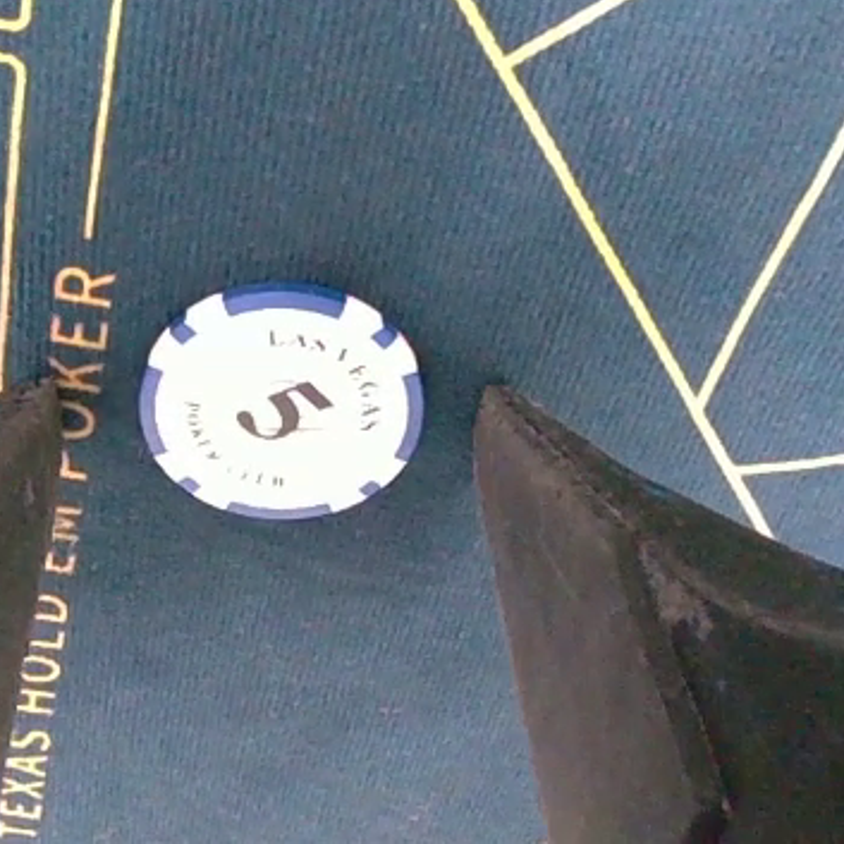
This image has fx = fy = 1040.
1. Do you know how wide the blue-and-white poker chip located at 280,407 is, in centimeters? Answer in JSON.
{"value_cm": 3.9}
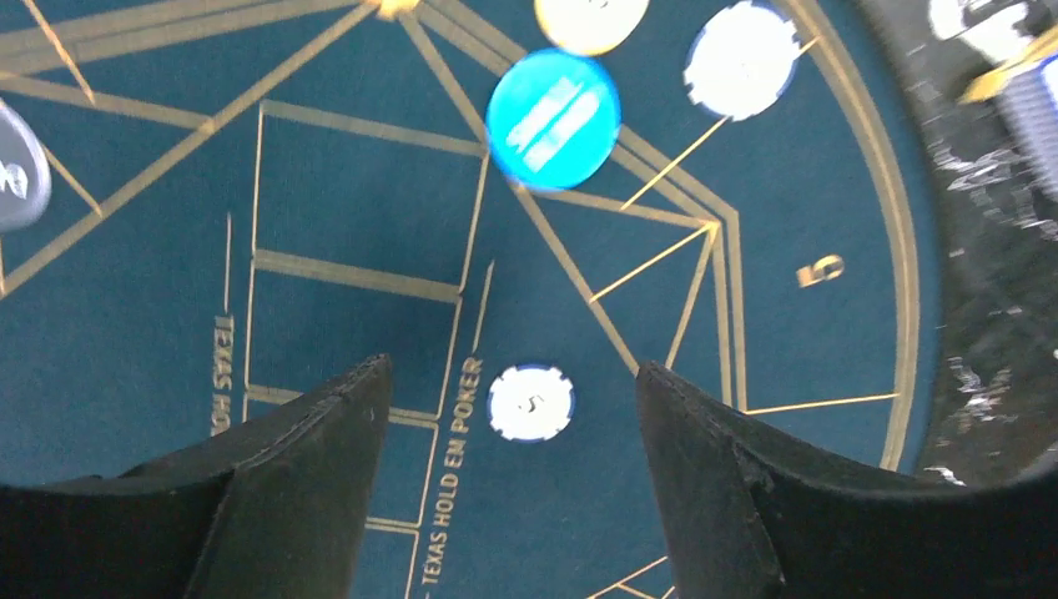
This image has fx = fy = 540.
2. Do you know how wide the chip located at 530,392 is, in centimeters? Answer in JSON.
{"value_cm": 4.0}
